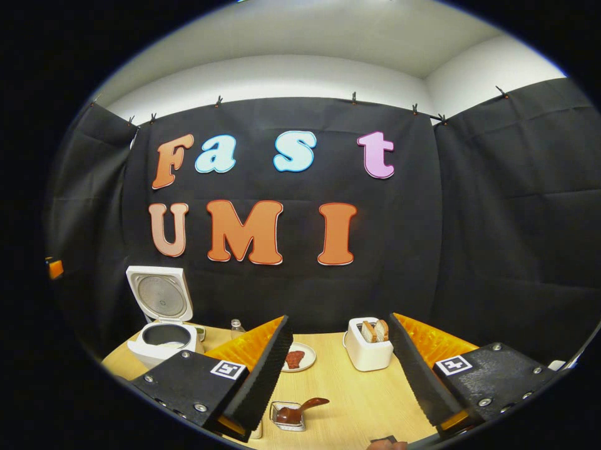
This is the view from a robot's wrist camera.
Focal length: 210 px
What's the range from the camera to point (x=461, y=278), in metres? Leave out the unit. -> 0.677
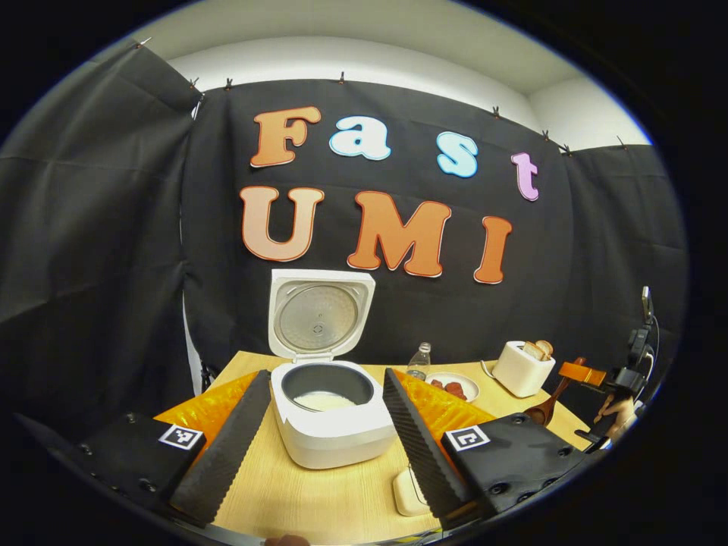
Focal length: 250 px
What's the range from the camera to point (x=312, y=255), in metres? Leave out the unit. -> 0.850
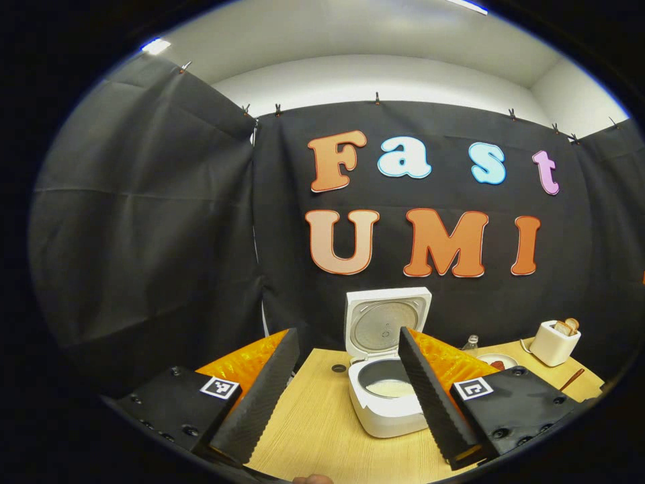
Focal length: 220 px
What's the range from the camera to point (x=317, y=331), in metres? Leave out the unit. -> 1.005
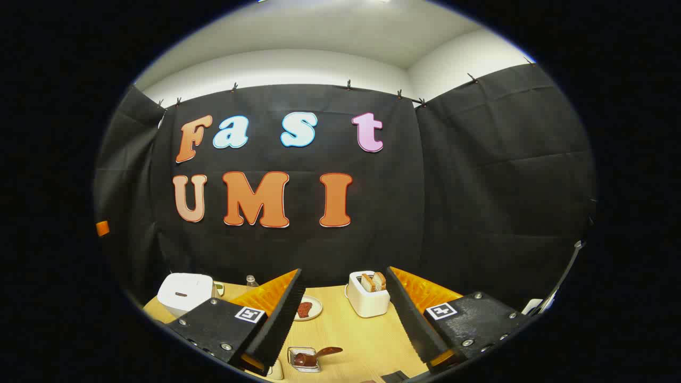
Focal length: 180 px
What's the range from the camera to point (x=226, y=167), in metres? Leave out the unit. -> 0.737
